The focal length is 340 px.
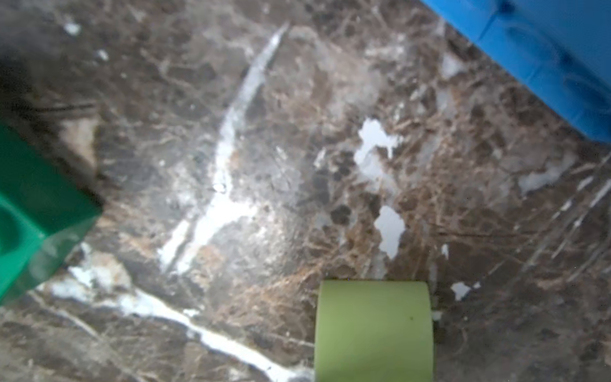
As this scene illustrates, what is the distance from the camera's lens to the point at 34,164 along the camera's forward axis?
0.339ft

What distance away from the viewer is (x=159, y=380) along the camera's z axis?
4.78 inches

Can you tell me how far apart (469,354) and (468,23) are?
0.295 ft

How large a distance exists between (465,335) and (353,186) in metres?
0.057

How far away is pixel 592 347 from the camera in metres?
0.093

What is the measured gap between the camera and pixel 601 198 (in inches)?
3.29

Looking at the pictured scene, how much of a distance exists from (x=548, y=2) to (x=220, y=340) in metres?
0.116

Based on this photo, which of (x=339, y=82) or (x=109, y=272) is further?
(x=109, y=272)

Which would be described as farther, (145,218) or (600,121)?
(145,218)

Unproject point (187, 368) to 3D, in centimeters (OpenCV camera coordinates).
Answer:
(-3.9, 5.6, 11.9)

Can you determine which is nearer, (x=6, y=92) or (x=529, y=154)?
(x=529, y=154)

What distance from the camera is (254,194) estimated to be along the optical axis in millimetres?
101

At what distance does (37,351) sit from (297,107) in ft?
0.378

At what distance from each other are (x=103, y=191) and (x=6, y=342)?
2.52 inches

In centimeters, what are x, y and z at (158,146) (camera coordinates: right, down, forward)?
(-3.8, -1.0, 10.3)

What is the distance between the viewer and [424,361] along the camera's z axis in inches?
3.21

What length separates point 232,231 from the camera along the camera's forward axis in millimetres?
105

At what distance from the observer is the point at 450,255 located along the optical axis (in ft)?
0.311

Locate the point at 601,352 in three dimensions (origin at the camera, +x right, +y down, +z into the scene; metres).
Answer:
(0.096, 0.048, 0.092)

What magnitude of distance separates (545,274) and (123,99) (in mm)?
126

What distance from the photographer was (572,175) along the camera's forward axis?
3.30 inches
